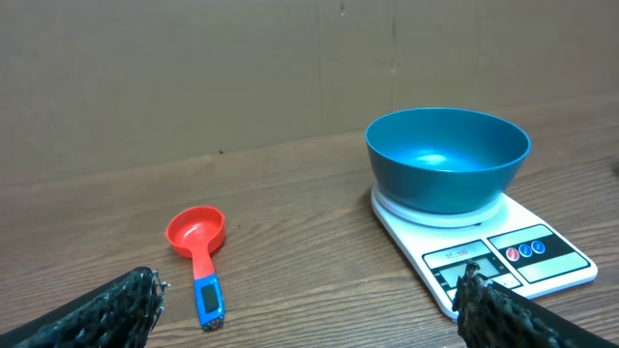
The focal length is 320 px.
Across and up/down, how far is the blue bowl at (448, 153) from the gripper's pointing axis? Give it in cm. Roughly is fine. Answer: Right by 18 centimetres, down by 8 centimetres
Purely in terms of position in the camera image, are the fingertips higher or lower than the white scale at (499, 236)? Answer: Lower
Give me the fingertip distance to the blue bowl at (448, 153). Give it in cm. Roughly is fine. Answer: 37 centimetres
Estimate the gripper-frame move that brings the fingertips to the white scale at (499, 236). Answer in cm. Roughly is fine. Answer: Right by 19 centimetres, down by 12 centimetres, forward by 18 centimetres
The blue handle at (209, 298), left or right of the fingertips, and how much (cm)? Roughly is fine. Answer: Left by 9 centimetres
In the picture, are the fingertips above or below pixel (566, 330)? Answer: Above
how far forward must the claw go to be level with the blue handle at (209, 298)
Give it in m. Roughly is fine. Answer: 0.13 metres
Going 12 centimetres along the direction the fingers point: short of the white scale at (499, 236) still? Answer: Yes
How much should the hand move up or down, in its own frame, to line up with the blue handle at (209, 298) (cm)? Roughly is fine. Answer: Down by 15 centimetres
